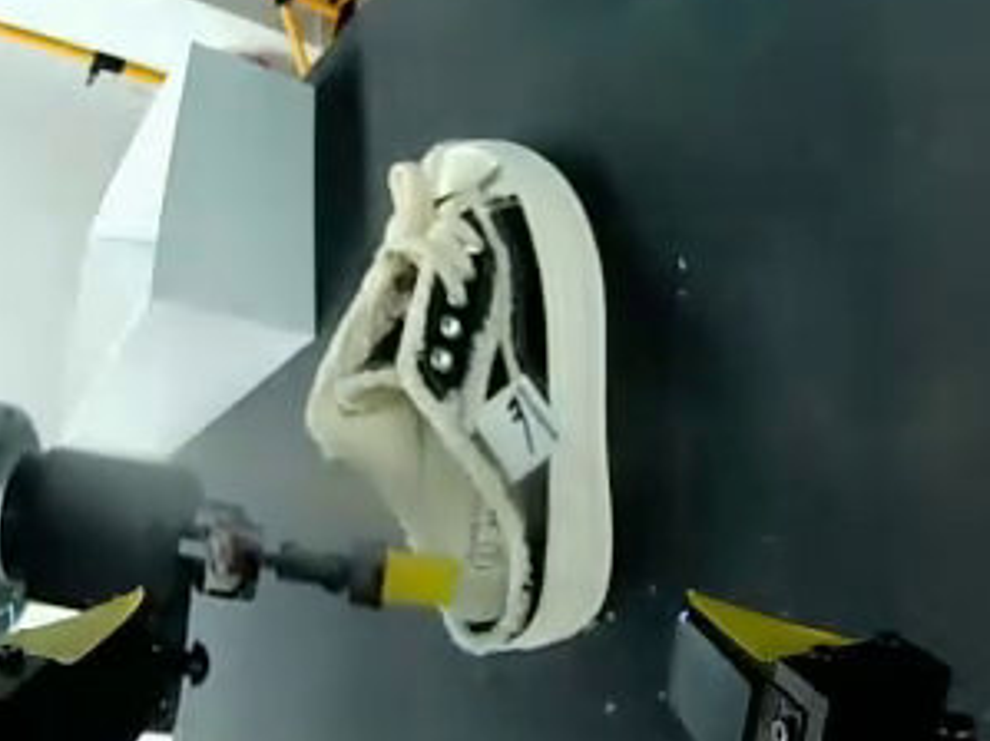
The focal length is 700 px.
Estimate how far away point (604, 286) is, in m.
0.329
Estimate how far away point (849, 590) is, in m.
0.205
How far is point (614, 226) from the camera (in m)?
0.331
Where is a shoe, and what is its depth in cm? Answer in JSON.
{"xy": [465, 365], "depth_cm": 29.2}
